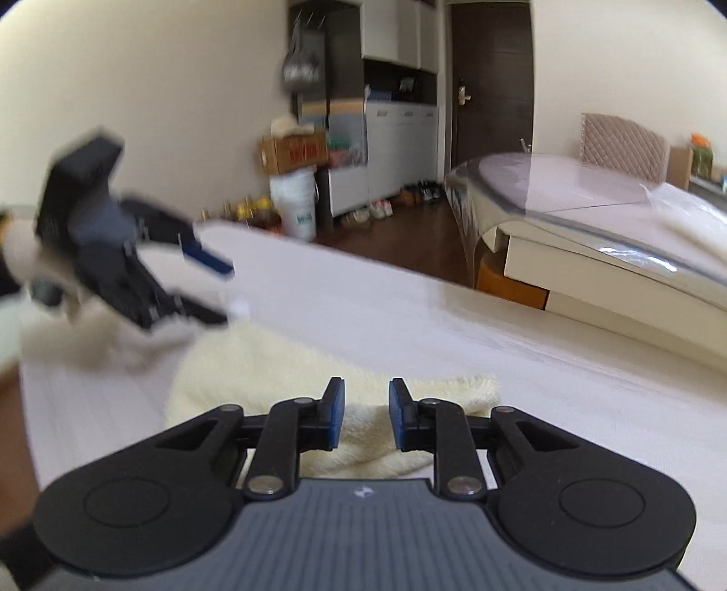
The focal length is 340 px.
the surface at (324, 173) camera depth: 2.09 m.
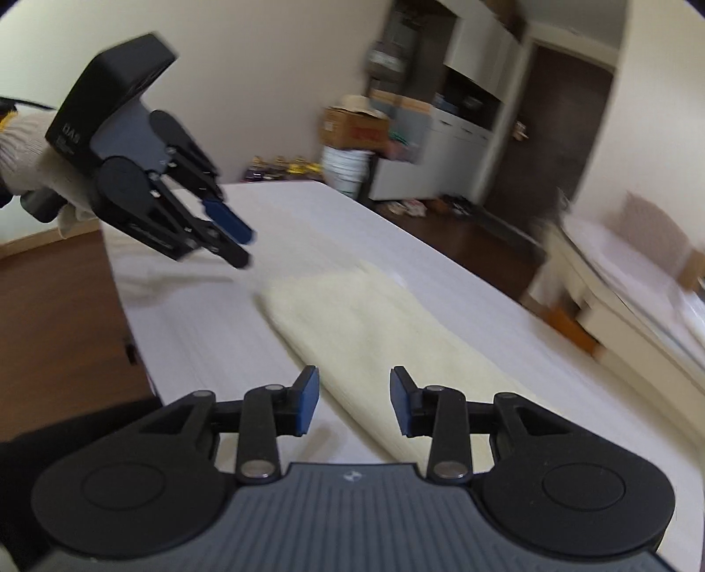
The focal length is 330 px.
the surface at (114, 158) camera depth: 0.15 m.
